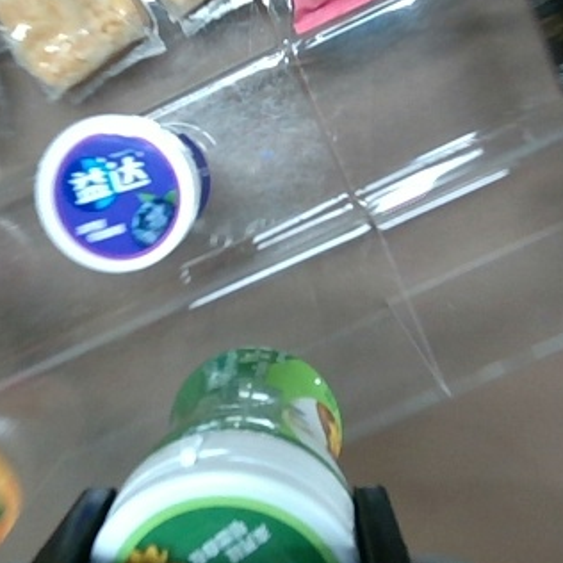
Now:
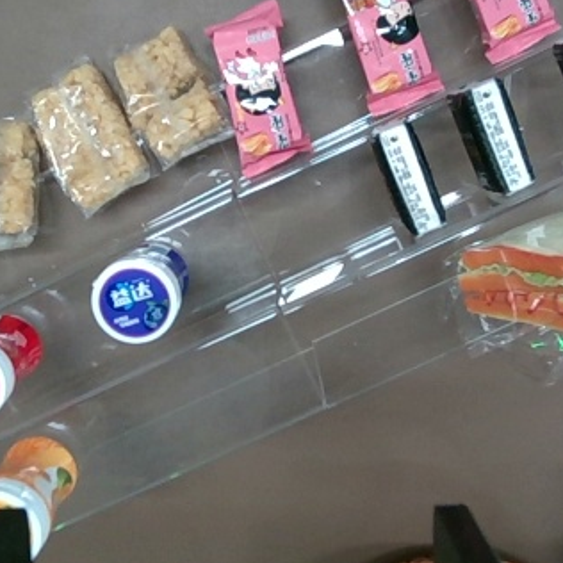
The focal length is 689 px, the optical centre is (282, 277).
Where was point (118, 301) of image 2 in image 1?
[86, 193]
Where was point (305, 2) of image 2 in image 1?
out of view
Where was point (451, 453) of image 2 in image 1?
out of view
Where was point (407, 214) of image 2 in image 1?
out of view
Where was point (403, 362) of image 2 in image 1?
[520, 334]
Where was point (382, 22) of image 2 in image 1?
out of view
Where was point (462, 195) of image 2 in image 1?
out of view
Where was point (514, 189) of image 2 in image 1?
out of view
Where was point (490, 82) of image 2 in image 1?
out of view
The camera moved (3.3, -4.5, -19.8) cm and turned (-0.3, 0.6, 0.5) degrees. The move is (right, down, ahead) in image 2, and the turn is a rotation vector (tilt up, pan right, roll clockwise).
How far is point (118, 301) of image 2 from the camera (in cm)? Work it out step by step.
In image 1: (86, 193)
Lens distortion: small
Without the rotation = (86, 193) rotated by (0.3, -0.6, -0.5) degrees = (77, 191)
Parallax in y = 191 − 301 = -110 px
Pixels from centre = 191 − 277 = -86 px
Depth = (focal length × move down − pixels from centre × move ahead) ÷ parallax = (689 × (-4.5) − (-86) × (-19.8)) ÷ (-110) = (-3100.5 − 1702.8) ÷ (-110) = -4803.3 ÷ (-110) = 43.7 cm
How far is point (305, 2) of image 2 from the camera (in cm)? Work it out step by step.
In image 1: out of view, so can't triangulate
Depth ≈ 56.7 cm
